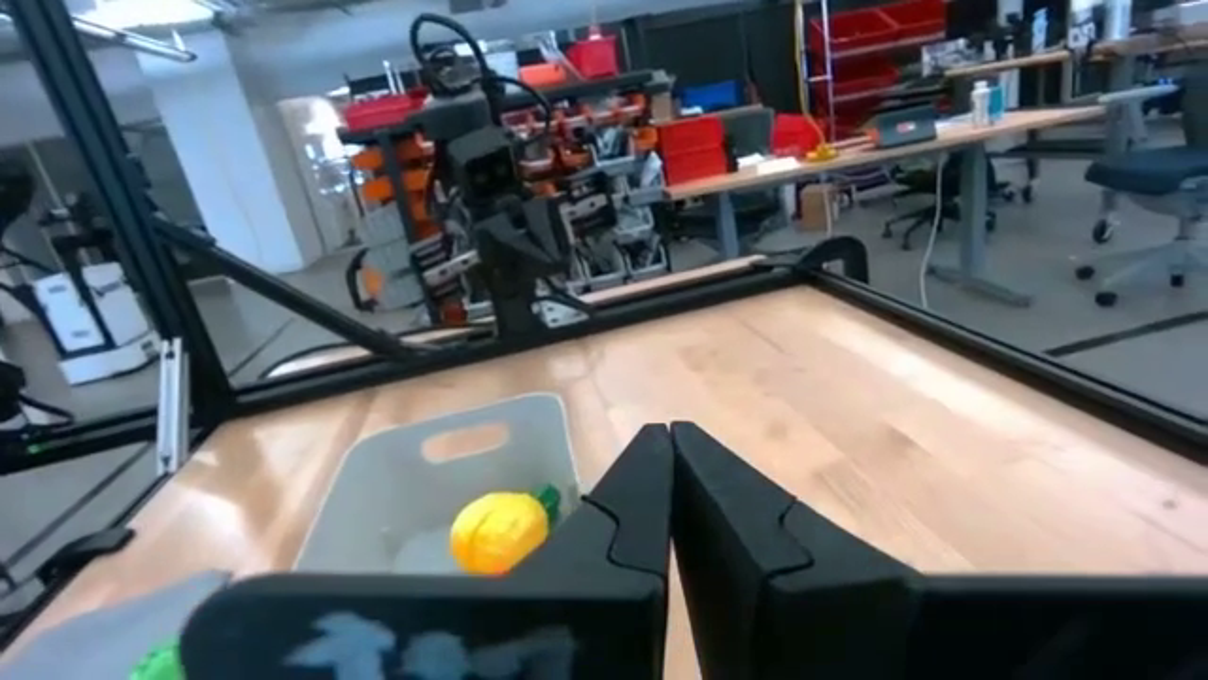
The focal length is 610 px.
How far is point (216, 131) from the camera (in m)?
4.39
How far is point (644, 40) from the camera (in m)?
3.58
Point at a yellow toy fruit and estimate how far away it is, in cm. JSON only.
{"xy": [501, 526], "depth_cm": 34.7}
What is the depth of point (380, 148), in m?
2.31
